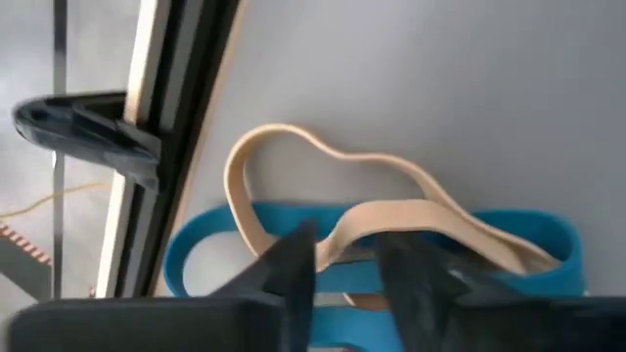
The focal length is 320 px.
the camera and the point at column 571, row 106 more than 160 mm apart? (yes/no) No
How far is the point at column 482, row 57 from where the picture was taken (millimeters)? I'd say 97 mm.
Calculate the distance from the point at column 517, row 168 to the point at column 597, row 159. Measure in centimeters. Estimated: 2.1 cm.
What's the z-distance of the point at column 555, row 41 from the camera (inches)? It's 3.5 in away.
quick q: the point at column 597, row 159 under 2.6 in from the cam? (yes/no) No
